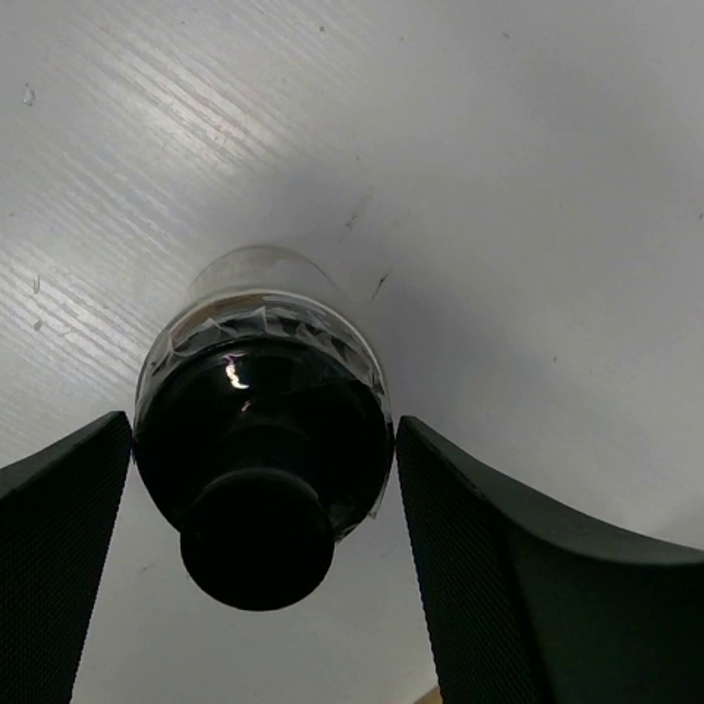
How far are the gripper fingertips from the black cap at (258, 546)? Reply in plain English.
From the fingertips, the distance to the black cap at (258, 546) comes to 0.056 metres.
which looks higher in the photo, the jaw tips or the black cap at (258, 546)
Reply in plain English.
In the photo, the jaw tips appear higher than the black cap at (258, 546).
